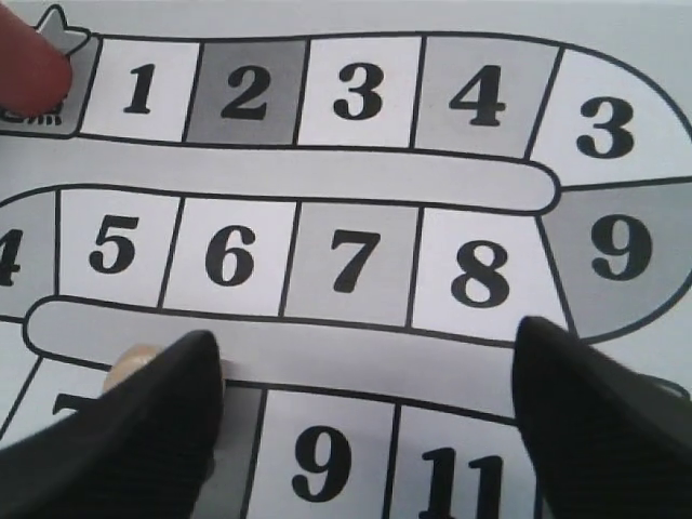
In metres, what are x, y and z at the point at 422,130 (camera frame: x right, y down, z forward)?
(0.029, -0.040, 0.199)

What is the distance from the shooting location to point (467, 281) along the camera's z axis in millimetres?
183

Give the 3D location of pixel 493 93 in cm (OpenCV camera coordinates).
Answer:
(5.5, -5.3, 19.8)

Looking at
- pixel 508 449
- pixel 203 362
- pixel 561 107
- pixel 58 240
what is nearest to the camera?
pixel 203 362

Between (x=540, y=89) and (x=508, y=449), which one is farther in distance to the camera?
(x=540, y=89)

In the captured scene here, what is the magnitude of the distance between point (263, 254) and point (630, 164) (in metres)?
0.13

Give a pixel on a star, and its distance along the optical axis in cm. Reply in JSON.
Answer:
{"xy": [60, 32], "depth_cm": 23.7}

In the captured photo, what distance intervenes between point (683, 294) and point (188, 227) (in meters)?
0.17

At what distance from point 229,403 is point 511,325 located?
0.329ft

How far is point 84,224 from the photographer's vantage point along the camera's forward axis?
21.3 centimetres

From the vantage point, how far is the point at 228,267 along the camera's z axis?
0.20 m

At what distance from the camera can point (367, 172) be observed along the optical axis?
0.652 ft

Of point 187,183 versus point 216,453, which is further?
point 187,183

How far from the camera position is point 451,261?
0.610 feet

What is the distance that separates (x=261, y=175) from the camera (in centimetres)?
20.5

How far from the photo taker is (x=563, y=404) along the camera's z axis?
0.312 ft

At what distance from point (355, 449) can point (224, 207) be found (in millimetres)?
100

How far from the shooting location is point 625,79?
0.19 m
